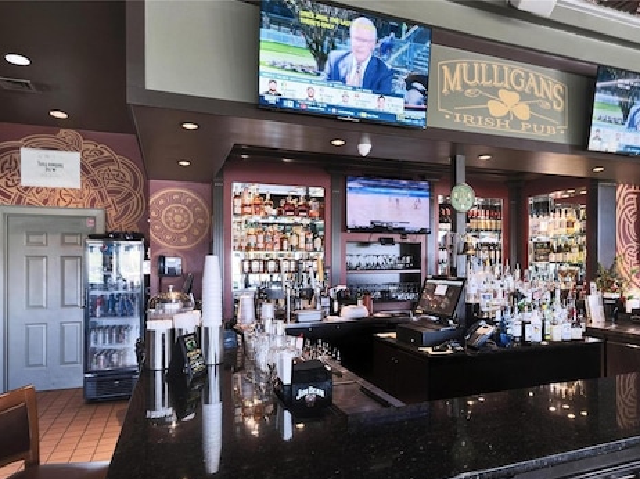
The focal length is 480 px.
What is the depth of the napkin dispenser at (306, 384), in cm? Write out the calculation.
Edges: (274, 387), (333, 387)
True size ≈ 20.2 cm
Apparent size = 333 - 274 = 59 px
Distance from the camera = focal length · true size / apparent size = 480 · 20.2 / 59 = 164.3 cm
